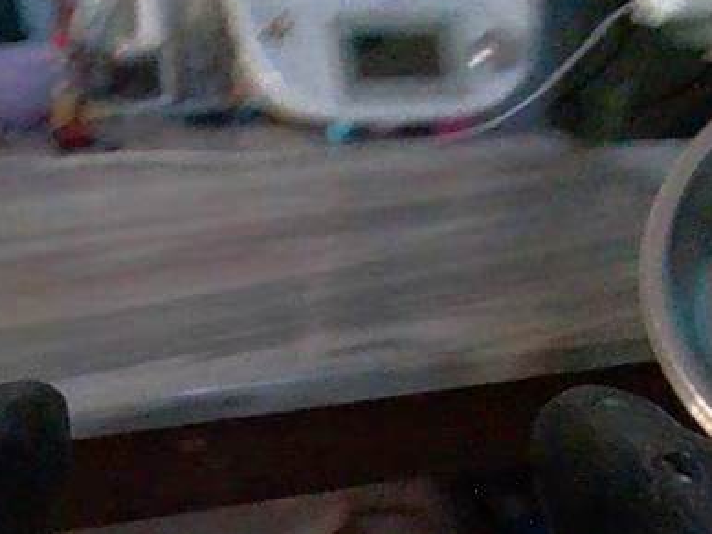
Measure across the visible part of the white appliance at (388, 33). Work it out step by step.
True size ≈ 28.4 cm
Edge pixels: (232, 33), (542, 33)
Size in pixels = 542 - 232 = 310 px
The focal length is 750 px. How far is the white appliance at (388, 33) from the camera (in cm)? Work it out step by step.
Depth = focal length × true size / size in pixels = 750 × 28.4 / 310 = 68.7 cm
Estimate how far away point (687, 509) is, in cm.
6.9
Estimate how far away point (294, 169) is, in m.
0.577
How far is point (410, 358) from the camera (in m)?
0.324
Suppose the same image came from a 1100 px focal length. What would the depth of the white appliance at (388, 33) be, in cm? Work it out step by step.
Depth = focal length × true size / size in pixels = 1100 × 28.4 / 310 = 100.8 cm
